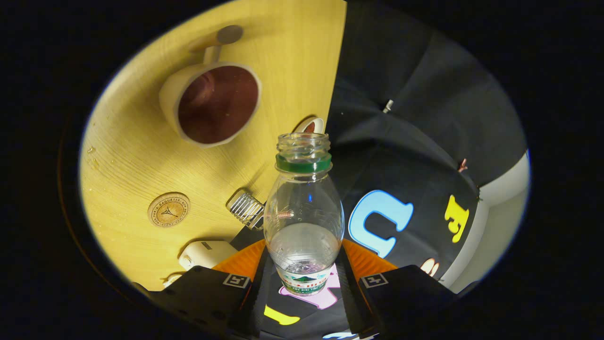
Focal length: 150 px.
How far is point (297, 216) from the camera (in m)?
0.092
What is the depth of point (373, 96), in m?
0.756
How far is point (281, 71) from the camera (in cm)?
25.3
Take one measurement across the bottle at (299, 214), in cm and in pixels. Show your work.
True span ~ 5.4 cm
Endpoints: (264, 214), (343, 214)
Span in pixels = 343 - 264 = 79 px
